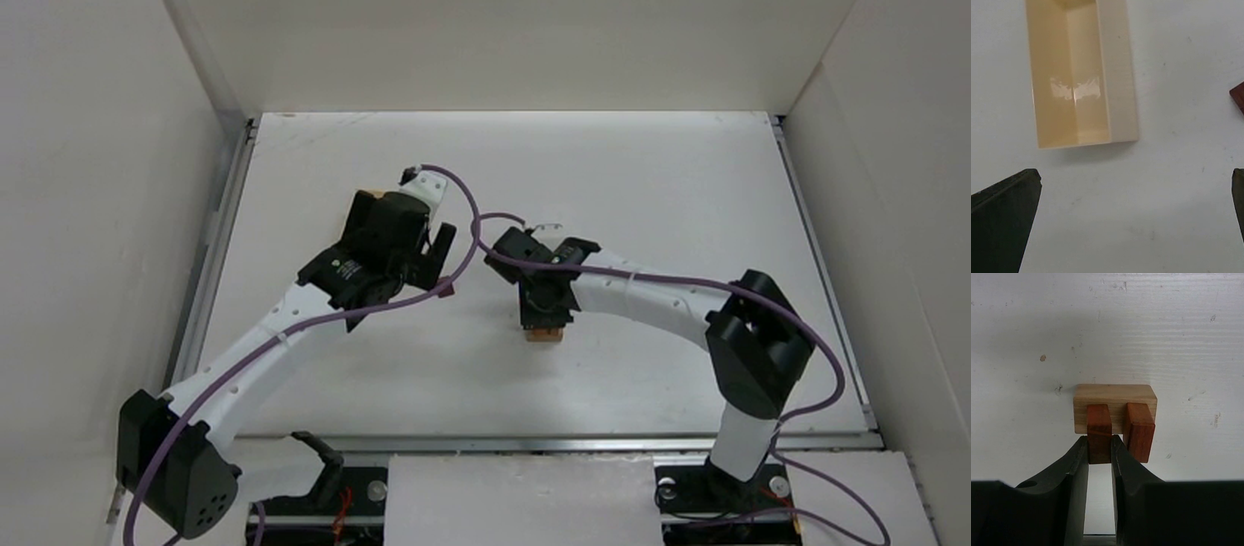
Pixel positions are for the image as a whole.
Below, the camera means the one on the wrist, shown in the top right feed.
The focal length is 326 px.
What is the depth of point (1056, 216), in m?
0.366
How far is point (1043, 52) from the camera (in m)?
0.306
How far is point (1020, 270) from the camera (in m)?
0.384
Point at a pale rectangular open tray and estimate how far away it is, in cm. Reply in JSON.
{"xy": [1077, 52], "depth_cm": 35.1}
